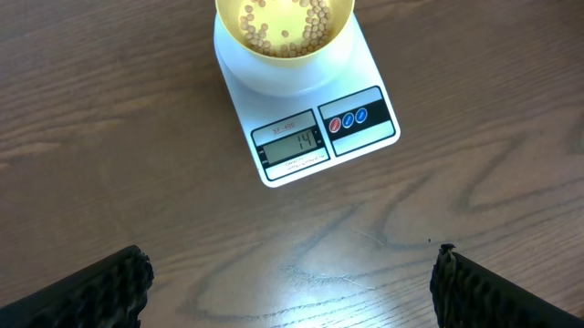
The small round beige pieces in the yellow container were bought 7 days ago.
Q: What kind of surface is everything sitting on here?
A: Everything is on a brown tabletop with a wood grain pattern.
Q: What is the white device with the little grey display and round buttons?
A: It is a digital kitchen scale.
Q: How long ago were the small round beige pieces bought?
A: 7 days ago
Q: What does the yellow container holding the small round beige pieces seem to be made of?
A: It looks like it is made of plastic.
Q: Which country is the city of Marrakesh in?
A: Morocco
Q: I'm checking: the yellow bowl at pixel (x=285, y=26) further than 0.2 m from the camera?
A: yes
